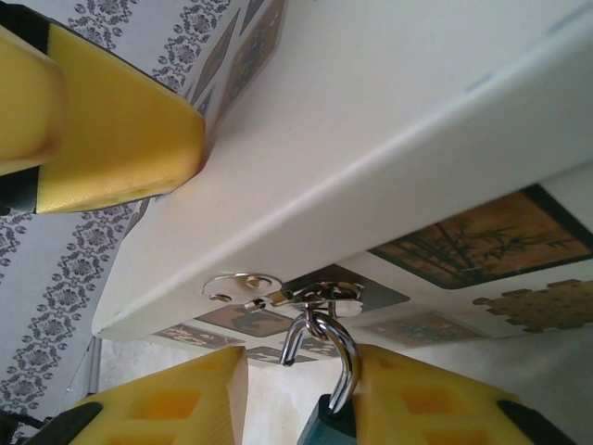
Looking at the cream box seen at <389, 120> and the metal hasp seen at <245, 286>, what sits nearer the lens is the cream box.
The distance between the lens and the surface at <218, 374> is 74 millimetres.
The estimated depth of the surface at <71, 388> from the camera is 639 millimetres.
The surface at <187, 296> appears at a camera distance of 83 millimetres.
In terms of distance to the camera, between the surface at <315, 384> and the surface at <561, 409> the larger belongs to the surface at <315, 384>.
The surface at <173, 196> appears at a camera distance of 115 millimetres.
